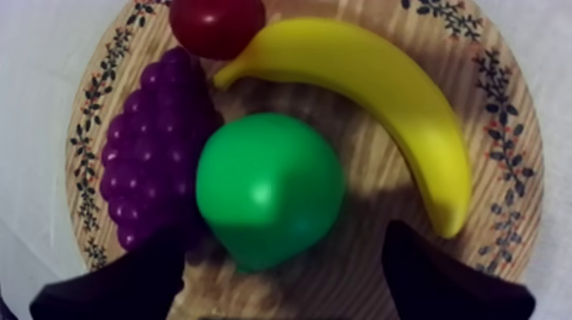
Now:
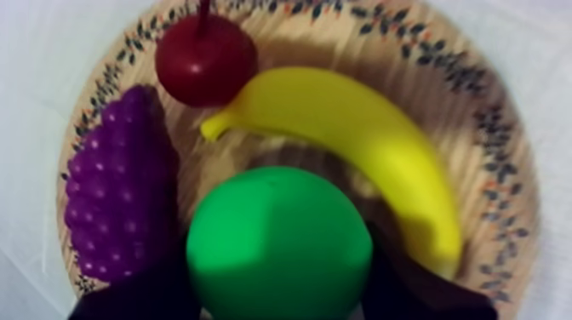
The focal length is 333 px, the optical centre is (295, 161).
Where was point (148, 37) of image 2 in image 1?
[158, 2]
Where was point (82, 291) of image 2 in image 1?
[91, 258]
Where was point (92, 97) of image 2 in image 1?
[102, 61]
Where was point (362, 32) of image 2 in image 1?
out of view
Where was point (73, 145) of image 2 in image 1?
[83, 109]
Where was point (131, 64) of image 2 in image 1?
[141, 26]
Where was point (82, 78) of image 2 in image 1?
[90, 45]
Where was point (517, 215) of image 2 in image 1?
[521, 155]
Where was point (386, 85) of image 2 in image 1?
[388, 34]
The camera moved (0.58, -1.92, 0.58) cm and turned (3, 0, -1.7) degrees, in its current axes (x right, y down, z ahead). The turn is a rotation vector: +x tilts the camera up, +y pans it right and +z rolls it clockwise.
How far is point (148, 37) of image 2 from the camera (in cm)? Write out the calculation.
In image 1: (158, 2)
Lens distortion: too large to triangulate
Depth ≈ 17.8 cm
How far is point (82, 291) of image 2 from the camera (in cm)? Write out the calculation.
In image 1: (91, 258)
Lens distortion: too large to triangulate
Depth ≈ 19.4 cm
